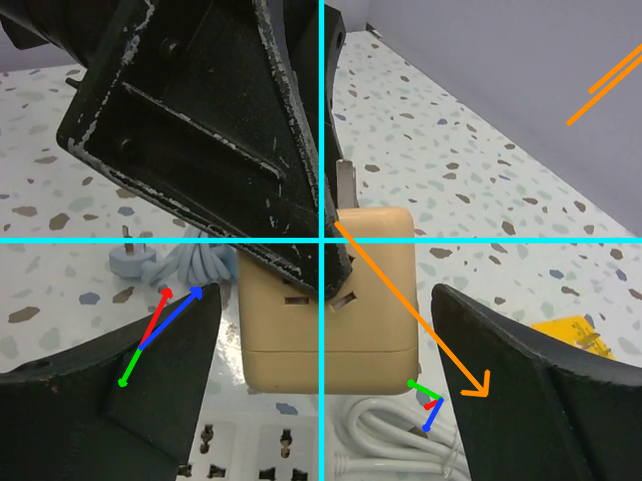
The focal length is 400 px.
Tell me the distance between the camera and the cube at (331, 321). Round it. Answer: Approx. 12cm
